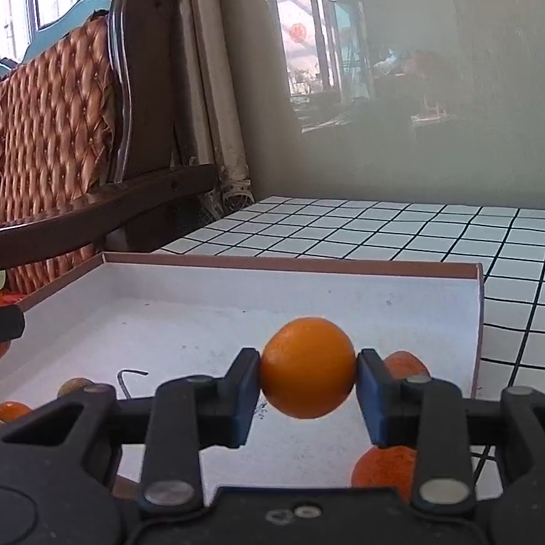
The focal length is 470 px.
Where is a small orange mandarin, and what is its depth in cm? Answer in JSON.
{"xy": [307, 361], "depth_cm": 12.8}
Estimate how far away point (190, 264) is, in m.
0.379
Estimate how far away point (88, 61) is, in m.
0.651
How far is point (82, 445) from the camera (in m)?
0.066
